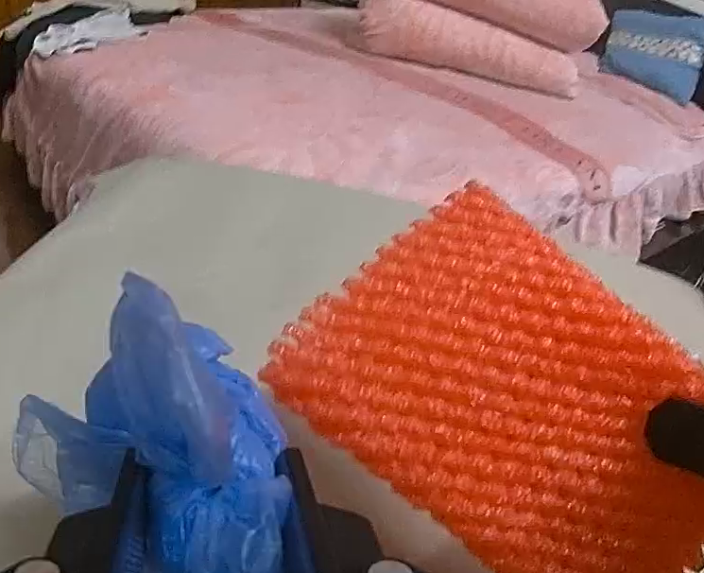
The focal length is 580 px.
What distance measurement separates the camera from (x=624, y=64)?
182.0cm

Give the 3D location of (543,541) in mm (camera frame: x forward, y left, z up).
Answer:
(142, -55, -66)

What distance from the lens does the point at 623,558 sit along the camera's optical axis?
136 mm

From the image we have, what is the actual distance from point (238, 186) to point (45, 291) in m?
0.218

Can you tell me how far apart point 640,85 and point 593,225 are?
1.111 m

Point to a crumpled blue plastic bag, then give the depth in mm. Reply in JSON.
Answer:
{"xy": [209, 492], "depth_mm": 96}

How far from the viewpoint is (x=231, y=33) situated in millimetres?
1463

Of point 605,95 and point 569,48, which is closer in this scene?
point 569,48

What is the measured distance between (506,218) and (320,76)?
1021 millimetres

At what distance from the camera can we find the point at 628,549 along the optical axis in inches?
5.40

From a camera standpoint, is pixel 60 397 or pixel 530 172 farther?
pixel 530 172

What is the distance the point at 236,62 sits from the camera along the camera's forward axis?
3.728ft

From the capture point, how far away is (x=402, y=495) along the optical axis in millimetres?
152

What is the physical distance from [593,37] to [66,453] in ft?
5.162

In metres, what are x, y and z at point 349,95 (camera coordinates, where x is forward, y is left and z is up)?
(1.020, -0.006, 0.343)

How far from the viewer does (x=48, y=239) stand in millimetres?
389

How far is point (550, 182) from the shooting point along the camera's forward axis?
89.8cm

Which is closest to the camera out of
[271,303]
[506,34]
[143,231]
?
[271,303]
